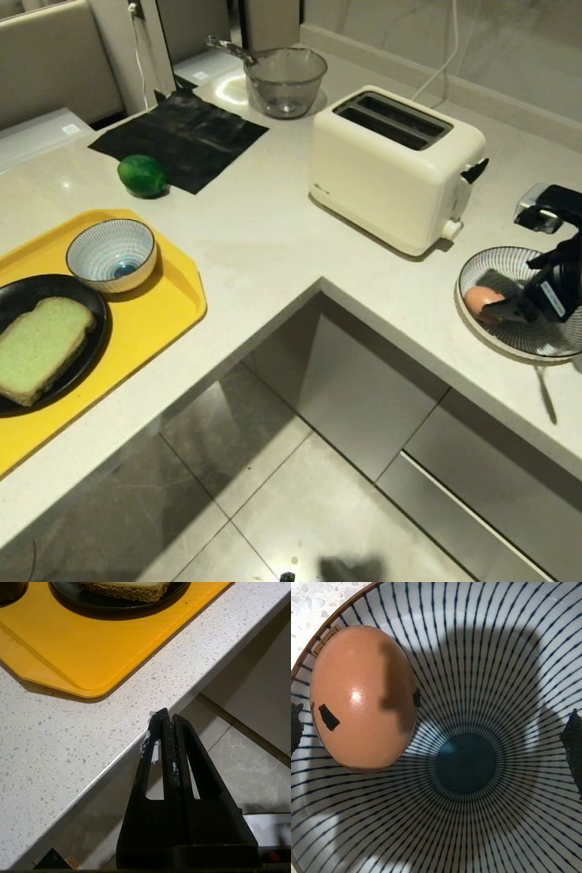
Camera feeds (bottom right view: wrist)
(1) What does the smooth egg at column 362, row 697 measure across?
A) 0.8 inches B) 3.1 inches C) 1.6 inches D) 0.4 inches
Solution: C)
(2) The blue-striped ceramic dish at column 537, row 652 and the smooth egg at column 362, row 697: which one is nearer to the camera?
A) the blue-striped ceramic dish B) the smooth egg
Solution: B)
